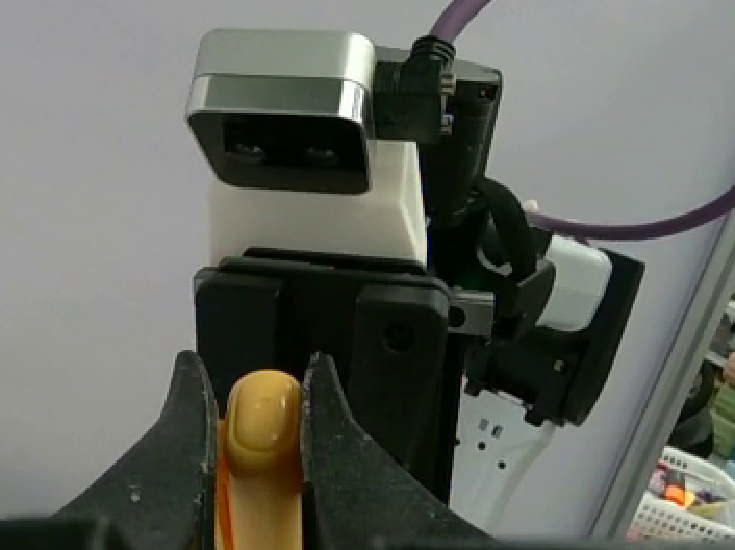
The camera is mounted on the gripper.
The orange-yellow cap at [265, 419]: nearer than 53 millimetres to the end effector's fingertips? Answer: yep
